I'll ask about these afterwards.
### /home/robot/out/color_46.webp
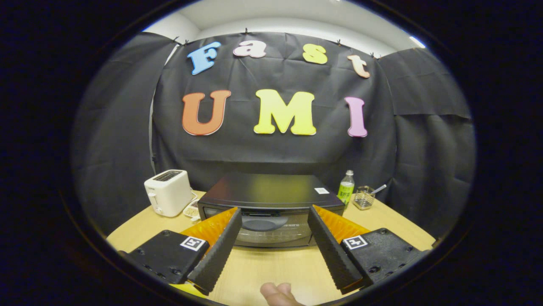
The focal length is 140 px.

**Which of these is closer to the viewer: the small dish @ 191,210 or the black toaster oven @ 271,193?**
the black toaster oven

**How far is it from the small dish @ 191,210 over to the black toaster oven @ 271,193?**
36.3 centimeters

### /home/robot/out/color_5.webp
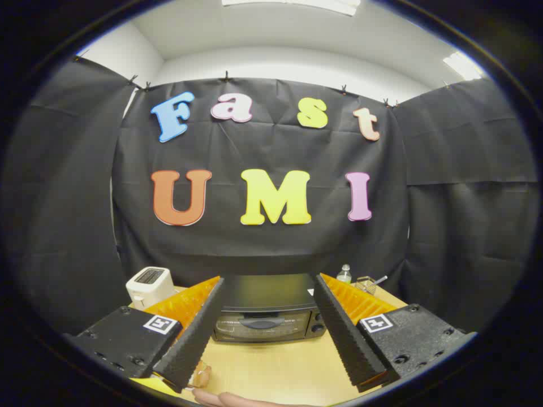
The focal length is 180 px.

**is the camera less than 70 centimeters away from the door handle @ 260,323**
yes

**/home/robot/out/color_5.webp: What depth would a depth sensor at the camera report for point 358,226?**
92.4 centimeters

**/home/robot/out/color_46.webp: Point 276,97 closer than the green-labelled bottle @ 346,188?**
no

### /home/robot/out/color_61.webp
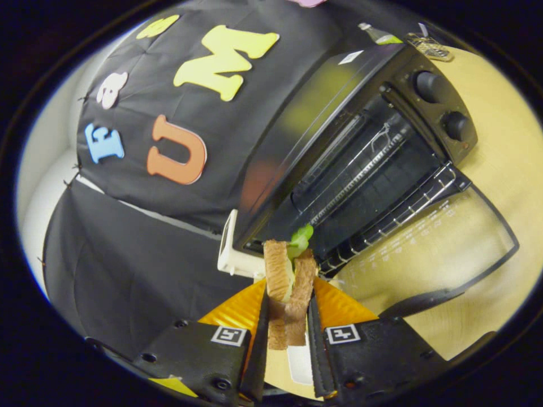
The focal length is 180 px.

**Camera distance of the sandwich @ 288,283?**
10.7 centimeters

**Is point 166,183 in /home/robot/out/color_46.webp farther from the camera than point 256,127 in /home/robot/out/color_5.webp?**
no

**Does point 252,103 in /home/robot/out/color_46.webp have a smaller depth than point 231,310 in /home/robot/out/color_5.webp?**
no

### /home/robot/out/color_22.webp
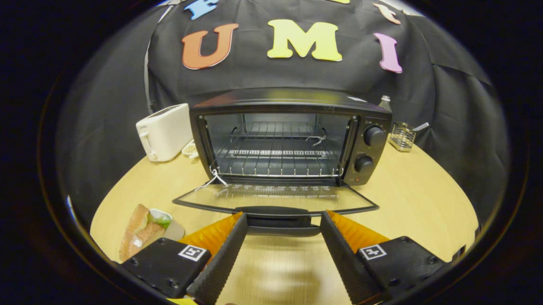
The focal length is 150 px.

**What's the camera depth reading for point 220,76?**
58.0 centimeters

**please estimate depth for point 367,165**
21.5 centimeters

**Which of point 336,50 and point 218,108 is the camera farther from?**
point 336,50

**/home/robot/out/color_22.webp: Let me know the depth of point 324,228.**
11.8 centimeters

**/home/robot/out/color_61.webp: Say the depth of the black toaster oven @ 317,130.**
13.2 centimeters

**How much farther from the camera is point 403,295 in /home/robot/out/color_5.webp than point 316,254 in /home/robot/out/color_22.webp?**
70.9 centimeters

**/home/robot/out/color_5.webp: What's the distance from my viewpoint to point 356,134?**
100.5 centimeters

